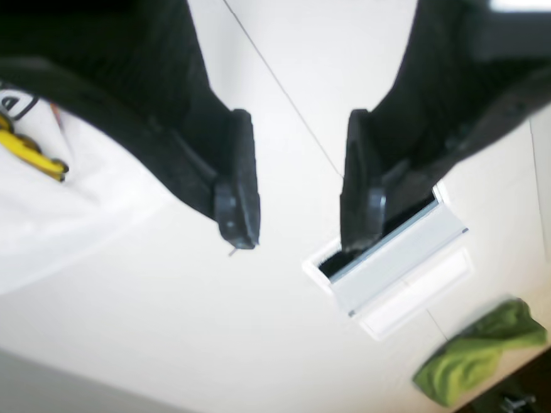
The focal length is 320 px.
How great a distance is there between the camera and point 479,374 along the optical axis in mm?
690

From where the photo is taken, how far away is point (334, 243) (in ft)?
1.499

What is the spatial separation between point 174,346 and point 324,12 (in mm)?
437

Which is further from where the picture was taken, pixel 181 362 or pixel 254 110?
pixel 181 362

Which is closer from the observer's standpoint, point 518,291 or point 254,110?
point 254,110

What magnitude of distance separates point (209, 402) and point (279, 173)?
1.317 ft

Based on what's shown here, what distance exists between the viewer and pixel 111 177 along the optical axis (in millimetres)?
313

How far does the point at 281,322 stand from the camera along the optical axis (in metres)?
0.507

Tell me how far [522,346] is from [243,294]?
0.572 m

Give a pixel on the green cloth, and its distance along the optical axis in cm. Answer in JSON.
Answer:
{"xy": [477, 352], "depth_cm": 65.0}

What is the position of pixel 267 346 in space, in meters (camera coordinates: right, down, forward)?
(-0.013, 0.221, 0.522)

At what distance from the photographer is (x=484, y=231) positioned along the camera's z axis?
0.528 m

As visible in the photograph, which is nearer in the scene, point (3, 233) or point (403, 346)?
point (3, 233)

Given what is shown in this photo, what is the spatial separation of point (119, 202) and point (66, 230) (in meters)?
0.049

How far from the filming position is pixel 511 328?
0.637 metres

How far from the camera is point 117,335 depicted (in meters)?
0.416

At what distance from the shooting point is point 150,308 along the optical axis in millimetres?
410

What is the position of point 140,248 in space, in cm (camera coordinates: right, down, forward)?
(-14.4, 4.4, 36.3)
